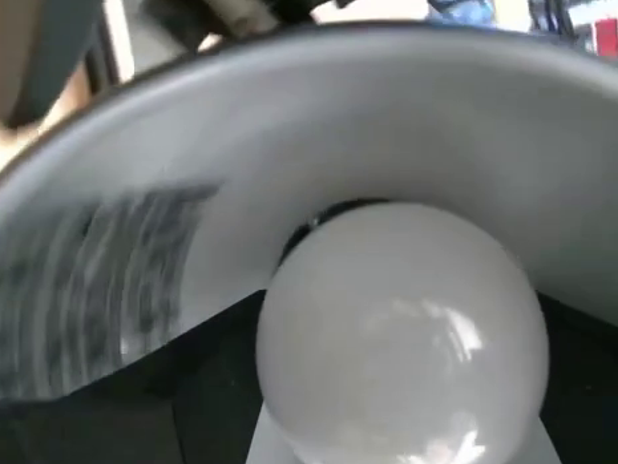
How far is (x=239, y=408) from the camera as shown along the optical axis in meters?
0.083

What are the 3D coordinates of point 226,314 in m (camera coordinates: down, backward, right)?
(0.017, -0.090, -0.017)

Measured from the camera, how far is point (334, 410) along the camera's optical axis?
0.257 ft

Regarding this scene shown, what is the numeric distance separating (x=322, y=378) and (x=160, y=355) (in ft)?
0.092

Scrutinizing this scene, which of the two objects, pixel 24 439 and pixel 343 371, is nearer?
pixel 24 439

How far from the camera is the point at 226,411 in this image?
7.7 cm

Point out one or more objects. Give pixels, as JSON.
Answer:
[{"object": "lamp shade", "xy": [480, 140]}]

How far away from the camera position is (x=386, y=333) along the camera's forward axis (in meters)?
0.076

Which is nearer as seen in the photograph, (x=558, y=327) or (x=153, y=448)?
(x=153, y=448)

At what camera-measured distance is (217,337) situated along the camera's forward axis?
7.9 centimetres

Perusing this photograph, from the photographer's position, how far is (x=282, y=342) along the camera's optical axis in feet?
0.273

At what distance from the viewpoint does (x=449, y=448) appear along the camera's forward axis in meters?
0.073

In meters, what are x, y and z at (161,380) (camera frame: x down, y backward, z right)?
(0.021, -0.064, -0.021)

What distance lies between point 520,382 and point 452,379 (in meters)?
0.013

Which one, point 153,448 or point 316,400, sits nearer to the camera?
point 153,448

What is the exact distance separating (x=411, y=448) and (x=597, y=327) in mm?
41

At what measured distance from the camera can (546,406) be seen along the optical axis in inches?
3.25
